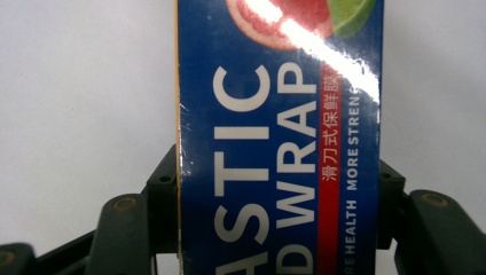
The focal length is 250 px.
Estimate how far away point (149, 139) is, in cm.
12.4
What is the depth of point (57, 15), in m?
0.120
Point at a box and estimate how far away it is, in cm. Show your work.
Location: (279, 59)
Edges: (178, 137), (378, 137)
Size in the image = 378 − 178 = 200 px
True size ≈ 4.8 cm
Distance from the camera = focal length × true size ÷ size in the image = 250 × 4.8 ÷ 200 = 6.0 cm
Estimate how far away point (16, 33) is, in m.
0.121
